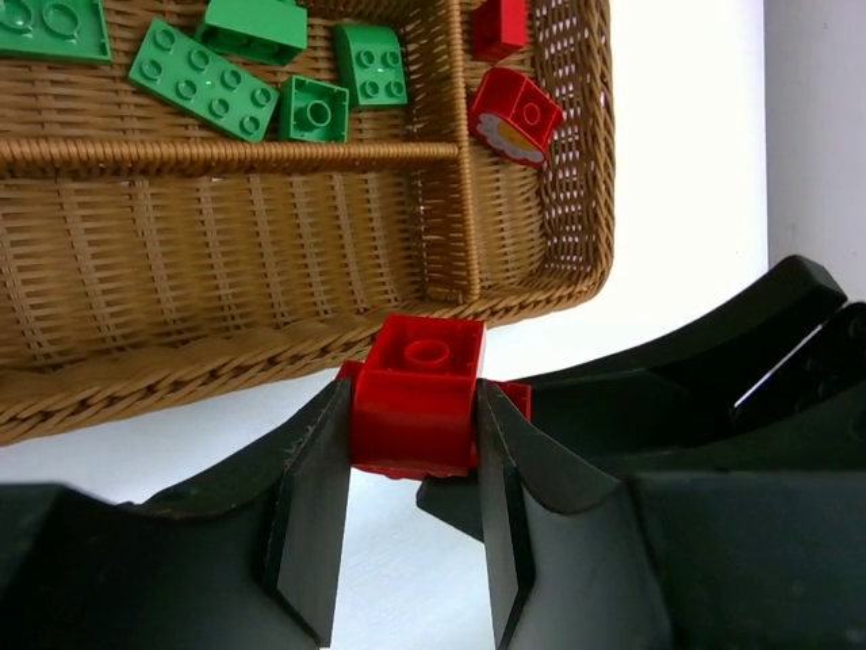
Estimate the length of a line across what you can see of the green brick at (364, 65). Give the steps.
Actual size ≈ 3.6 cm
Edges: (339, 69), (402, 61)
Size in pixels = √((402 − 339)² + (69 − 61)²) = 64 px
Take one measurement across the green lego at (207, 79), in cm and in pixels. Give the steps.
Actual size ≈ 3.2 cm
Edges: (189, 112), (220, 56)
Size in pixels = √((220 − 189)² + (112 − 56)²) = 64 px
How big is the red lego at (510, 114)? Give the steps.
Actual size ≈ 5.5 cm
Edges: (475, 98), (552, 134)
Size in pixels = √((552 − 475)² + (134 − 98)²) = 85 px
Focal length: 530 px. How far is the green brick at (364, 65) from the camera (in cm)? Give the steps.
Distance = focal length × actual size / size in pixels = 530 × 3.6 / 64 = 29.8 cm
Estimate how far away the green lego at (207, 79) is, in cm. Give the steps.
Distance = focal length × actual size / size in pixels = 530 × 3.2 / 64 = 26.5 cm
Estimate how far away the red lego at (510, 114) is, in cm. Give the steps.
Distance = focal length × actual size / size in pixels = 530 × 5.5 / 85 = 34.3 cm
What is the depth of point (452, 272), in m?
0.322
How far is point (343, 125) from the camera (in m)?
0.286
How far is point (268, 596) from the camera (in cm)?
7.3
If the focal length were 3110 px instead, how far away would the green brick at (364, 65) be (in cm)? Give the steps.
Distance = focal length × actual size / size in pixels = 3110 × 3.6 / 64 = 174.9 cm
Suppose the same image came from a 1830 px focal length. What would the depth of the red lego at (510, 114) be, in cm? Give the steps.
Distance = focal length × actual size / size in pixels = 1830 × 5.5 / 85 = 118.4 cm
